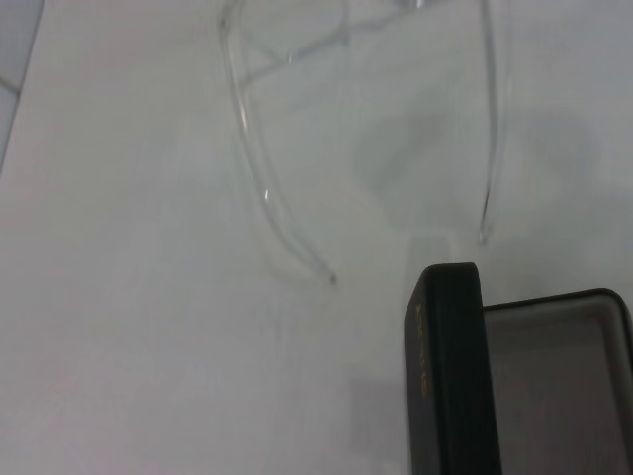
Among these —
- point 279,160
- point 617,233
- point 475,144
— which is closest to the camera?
point 617,233

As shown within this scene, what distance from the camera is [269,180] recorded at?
13.75 inches

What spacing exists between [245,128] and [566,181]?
18.7 centimetres

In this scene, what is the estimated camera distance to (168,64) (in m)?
0.420

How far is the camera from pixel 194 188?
14.65 inches

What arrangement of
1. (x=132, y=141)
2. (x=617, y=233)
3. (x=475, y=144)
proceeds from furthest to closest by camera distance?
(x=132, y=141) → (x=475, y=144) → (x=617, y=233)

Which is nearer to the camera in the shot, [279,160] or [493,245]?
[493,245]

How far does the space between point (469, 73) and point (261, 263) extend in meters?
0.150

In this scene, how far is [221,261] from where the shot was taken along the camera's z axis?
1.130ft

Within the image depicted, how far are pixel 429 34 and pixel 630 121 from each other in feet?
0.381

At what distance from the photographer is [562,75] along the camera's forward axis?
29.5 centimetres

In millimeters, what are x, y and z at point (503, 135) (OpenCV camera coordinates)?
(95, -52, 297)

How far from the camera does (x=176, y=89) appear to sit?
0.409 meters

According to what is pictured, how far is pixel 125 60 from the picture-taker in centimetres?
44.2

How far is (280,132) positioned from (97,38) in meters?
0.203

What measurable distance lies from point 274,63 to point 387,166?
0.112 m

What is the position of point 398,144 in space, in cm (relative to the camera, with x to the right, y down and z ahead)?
(4.7, -5.1, 32.1)

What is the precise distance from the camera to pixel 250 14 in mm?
402

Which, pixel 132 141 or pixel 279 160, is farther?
pixel 132 141

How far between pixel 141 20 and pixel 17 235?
0.180 m

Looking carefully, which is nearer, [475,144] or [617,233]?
[617,233]

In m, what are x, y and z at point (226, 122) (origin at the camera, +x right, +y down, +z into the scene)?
(-0.052, -0.074, 0.379)

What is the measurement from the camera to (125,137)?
0.415 meters
